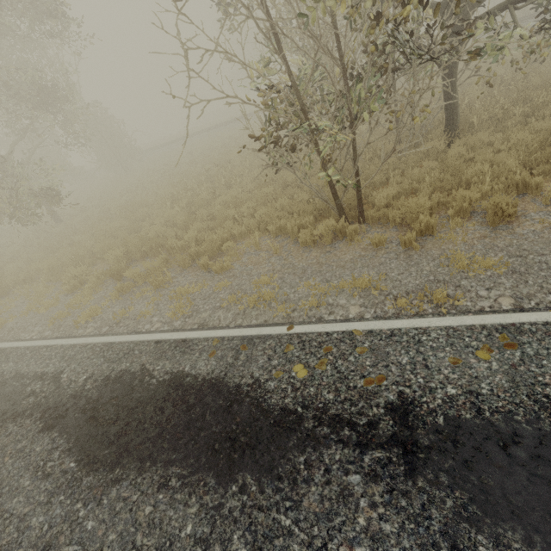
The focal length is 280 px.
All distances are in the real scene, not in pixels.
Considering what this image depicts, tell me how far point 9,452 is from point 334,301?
540 cm

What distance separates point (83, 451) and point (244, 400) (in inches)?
89.6

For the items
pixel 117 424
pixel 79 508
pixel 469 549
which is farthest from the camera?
pixel 117 424

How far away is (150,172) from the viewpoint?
66.6 feet

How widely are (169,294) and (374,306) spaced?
4705 mm

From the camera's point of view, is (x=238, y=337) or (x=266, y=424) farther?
(x=238, y=337)

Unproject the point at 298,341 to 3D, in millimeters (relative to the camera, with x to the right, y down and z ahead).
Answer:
(342, 986, 4125)

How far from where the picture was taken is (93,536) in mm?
2830

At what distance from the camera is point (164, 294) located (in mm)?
6699

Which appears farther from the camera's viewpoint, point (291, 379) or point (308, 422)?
point (291, 379)

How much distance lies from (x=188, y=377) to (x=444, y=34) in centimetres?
653

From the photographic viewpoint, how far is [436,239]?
5250mm

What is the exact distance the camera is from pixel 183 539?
2.58 metres

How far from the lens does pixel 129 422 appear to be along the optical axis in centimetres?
383

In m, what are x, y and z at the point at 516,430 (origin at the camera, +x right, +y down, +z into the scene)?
(2.19, 1.40, 2.50)

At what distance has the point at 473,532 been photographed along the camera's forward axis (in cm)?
208

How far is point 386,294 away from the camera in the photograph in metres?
4.54

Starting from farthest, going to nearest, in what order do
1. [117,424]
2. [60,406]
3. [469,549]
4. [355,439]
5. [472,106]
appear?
[472,106]
[60,406]
[117,424]
[355,439]
[469,549]

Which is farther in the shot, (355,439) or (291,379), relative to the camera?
(291,379)

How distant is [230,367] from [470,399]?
116 inches

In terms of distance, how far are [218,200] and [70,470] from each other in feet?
27.4

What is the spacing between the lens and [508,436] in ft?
8.15
